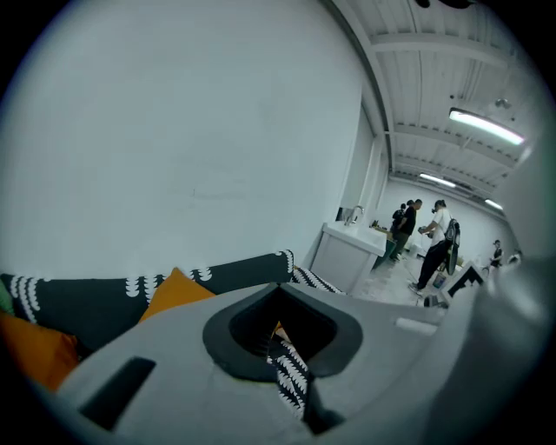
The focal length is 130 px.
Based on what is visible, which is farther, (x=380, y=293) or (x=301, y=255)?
(x=380, y=293)

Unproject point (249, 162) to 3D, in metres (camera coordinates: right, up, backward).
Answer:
(-0.112, 0.221, -0.475)

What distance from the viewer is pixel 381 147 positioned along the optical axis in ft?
6.58

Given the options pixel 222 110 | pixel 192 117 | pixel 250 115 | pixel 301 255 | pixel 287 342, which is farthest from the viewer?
pixel 301 255

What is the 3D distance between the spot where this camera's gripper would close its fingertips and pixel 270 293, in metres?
0.02

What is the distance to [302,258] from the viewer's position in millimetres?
1035

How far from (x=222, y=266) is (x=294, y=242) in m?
0.49

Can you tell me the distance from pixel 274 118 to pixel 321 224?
0.85 metres

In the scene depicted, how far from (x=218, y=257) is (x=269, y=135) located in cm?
55.4

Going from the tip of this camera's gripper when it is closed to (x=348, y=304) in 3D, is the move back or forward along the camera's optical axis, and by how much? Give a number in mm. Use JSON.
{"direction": "back", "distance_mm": 44}

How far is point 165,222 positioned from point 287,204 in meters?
0.55

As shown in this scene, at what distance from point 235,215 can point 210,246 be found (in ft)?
0.51

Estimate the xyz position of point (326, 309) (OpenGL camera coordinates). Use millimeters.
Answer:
(27, -52, -64)

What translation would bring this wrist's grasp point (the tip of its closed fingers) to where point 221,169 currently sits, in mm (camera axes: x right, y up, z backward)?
(-203, 229, -303)

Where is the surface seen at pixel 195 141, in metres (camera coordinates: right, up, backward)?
(-0.254, 0.242, -0.327)

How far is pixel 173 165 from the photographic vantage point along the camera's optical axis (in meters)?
0.31

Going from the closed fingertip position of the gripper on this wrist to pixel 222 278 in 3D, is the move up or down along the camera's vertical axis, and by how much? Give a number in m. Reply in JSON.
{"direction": "down", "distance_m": 0.186}

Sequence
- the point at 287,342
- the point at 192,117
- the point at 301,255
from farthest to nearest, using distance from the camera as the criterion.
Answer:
the point at 301,255 → the point at 287,342 → the point at 192,117

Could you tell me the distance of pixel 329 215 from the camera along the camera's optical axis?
112.1 cm

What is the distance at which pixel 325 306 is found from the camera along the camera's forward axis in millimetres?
68

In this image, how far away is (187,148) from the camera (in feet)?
1.04

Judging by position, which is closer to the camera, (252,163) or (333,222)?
(252,163)

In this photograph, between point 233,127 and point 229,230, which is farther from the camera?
point 229,230

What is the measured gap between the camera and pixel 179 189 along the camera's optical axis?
342 millimetres

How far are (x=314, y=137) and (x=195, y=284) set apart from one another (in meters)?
0.90

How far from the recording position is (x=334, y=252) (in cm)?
103.0

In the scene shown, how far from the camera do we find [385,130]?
179.2 centimetres
